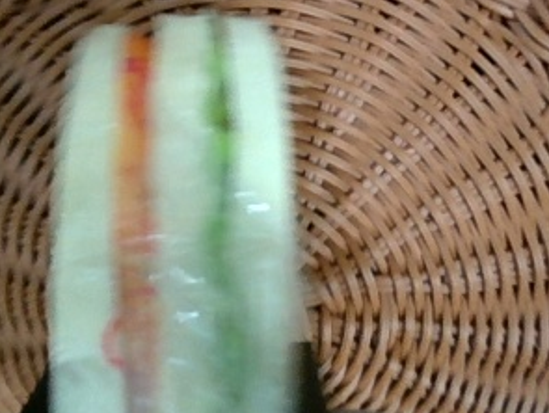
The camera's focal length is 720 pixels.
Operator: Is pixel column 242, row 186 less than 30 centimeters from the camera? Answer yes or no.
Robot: Yes
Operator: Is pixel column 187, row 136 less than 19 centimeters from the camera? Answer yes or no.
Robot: Yes
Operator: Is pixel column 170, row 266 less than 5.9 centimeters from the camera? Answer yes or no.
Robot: No
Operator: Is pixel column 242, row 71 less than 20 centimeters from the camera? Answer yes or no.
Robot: Yes
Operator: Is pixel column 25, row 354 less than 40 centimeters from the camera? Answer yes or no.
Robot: Yes
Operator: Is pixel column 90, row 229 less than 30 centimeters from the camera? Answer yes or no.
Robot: Yes
